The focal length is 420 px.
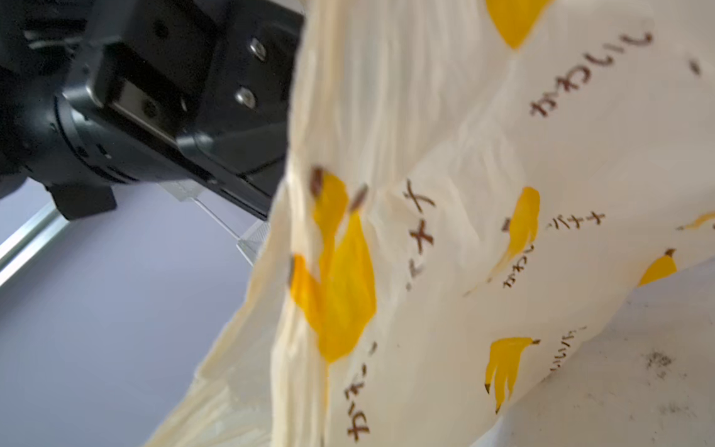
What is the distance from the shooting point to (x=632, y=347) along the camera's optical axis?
271 mm

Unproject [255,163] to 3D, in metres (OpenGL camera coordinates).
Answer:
(-0.037, 0.021, -0.179)

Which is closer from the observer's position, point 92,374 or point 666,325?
point 666,325

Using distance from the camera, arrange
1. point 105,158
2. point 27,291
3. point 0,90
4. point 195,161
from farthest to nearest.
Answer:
point 27,291
point 0,90
point 105,158
point 195,161

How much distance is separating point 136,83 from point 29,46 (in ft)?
0.255

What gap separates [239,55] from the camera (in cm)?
18.2

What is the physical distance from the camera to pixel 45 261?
1.957ft

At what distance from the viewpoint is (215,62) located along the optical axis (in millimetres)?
185

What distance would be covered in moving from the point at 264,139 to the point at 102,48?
56mm

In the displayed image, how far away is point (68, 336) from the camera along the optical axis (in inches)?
23.91

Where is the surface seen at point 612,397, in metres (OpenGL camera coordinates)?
(0.176, -0.112, -0.257)

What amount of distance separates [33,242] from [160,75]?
1.675 feet

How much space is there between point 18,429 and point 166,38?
2.083ft

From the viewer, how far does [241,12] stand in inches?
7.41

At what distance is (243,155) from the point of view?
0.176 metres

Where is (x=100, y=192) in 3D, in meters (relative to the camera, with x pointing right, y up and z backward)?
(-0.125, 0.013, -0.245)

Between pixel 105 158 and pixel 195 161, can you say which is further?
pixel 105 158

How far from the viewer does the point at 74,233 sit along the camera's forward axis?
59.7 centimetres

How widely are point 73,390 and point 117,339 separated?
0.262 ft

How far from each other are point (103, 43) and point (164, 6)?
25mm

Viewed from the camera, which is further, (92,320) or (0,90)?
(92,320)

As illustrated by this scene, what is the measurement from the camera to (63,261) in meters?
0.598

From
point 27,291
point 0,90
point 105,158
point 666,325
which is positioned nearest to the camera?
point 105,158
